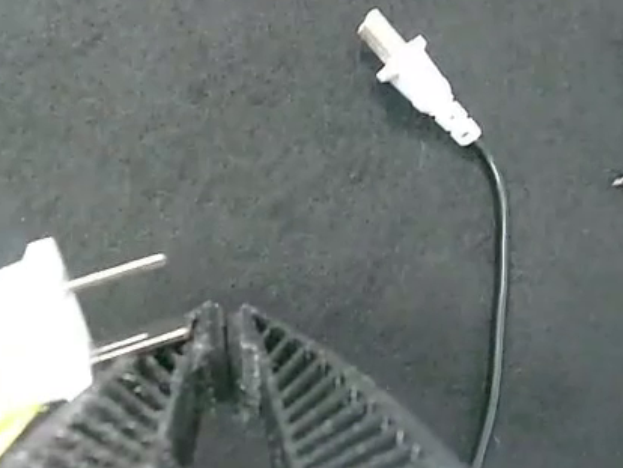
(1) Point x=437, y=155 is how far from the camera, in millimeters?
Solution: 234 millimeters
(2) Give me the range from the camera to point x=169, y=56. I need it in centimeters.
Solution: 23.0 centimeters
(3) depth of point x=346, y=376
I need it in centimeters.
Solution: 10.8 centimeters
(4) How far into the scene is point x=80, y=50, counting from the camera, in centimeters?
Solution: 22.6 centimeters
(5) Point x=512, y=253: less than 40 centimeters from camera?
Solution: Yes
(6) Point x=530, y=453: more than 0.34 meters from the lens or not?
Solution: No
